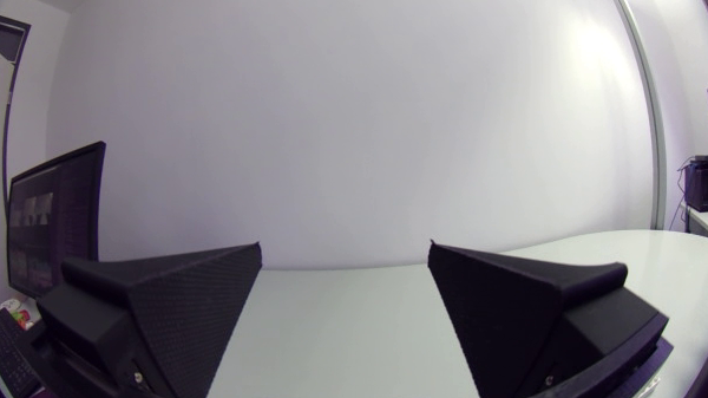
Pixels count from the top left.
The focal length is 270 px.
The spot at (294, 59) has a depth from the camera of 73.8 cm.
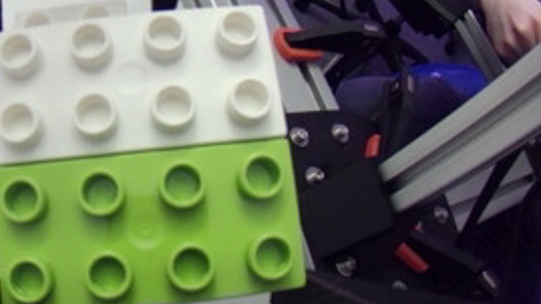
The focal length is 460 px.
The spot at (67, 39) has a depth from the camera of 9.8 cm.
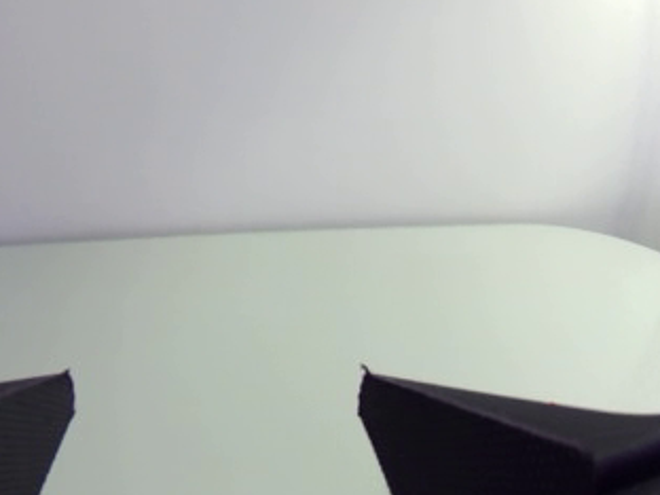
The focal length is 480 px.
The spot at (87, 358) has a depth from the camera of 43.6 cm.
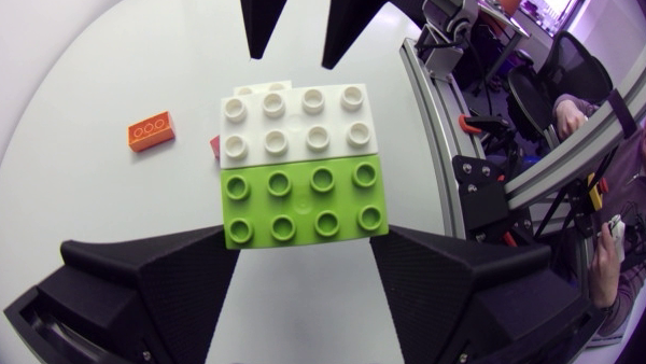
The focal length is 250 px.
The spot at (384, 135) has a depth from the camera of 33.0 cm.
